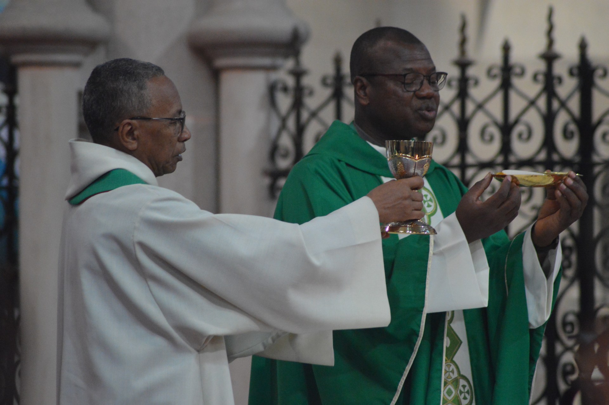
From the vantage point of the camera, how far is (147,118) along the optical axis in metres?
4.41

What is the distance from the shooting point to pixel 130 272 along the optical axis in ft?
13.5

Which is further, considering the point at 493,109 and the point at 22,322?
the point at 493,109

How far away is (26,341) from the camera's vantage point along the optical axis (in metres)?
8.99

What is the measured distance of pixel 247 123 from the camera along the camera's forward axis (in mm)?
9227

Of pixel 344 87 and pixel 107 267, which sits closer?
pixel 107 267

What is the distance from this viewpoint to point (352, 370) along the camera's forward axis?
204 inches

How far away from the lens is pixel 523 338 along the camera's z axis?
534 cm

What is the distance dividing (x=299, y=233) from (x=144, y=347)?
0.54 metres

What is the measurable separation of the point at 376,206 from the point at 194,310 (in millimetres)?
666

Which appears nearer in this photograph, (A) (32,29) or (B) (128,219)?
(B) (128,219)

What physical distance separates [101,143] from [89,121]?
0.08m

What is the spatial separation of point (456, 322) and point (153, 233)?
1.77 m

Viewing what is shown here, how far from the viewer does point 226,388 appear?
14.1 ft

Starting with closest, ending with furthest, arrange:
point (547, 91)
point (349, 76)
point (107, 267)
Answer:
point (107, 267)
point (547, 91)
point (349, 76)

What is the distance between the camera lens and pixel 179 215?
4125 mm

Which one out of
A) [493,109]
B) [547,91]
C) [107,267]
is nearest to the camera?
[107,267]

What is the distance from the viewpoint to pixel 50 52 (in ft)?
29.5

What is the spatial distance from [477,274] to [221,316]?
1.32m

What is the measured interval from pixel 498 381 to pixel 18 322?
4.79m

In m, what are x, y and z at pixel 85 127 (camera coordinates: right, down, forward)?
(-1.36, -0.47, 9.34)

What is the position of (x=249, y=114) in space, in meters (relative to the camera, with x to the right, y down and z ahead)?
(-0.34, -0.54, 9.23)

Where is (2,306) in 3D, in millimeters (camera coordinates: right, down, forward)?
(-1901, 654, 9469)
